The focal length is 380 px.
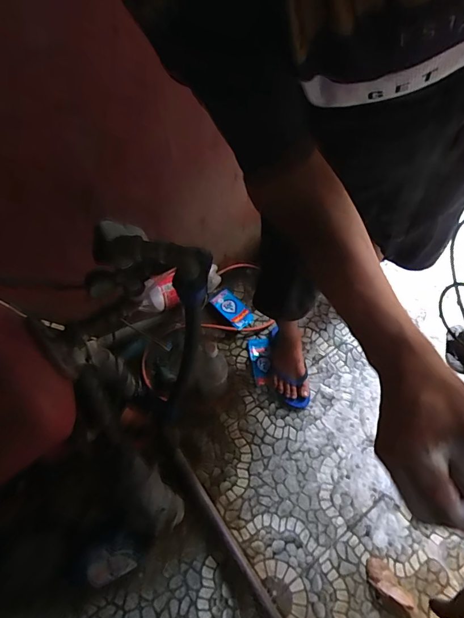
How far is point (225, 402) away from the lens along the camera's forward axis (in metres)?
1.15

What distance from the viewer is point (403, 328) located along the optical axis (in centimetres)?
31.5

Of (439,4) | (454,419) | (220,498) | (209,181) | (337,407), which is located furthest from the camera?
(337,407)

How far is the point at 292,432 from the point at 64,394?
669mm

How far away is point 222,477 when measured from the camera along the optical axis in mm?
1052

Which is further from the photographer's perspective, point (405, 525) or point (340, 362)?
point (340, 362)

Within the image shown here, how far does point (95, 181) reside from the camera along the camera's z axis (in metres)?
0.73

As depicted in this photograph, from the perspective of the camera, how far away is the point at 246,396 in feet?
3.81

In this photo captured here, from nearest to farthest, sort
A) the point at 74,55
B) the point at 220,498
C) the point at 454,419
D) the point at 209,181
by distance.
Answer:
the point at 454,419
the point at 74,55
the point at 209,181
the point at 220,498

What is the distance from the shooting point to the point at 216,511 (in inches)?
39.81

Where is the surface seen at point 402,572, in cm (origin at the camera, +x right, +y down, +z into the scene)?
(42.8, 66.2, 95.3)

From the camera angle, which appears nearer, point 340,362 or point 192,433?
point 192,433

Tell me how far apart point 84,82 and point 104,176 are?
18.4 centimetres

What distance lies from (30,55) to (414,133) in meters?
0.53

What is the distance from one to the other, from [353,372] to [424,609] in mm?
602

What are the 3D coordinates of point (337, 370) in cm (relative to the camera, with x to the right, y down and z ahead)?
(33.3, 19.5, 120.1)

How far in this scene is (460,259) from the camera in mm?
1416

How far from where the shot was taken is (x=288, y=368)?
1163mm

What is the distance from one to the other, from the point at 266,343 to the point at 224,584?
0.65 meters

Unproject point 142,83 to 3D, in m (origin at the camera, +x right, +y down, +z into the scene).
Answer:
(-0.150, -0.378, 0.635)

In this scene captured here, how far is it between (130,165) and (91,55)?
20.5 centimetres

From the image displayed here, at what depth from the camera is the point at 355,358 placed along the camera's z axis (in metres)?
1.22

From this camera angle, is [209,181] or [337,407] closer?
[209,181]
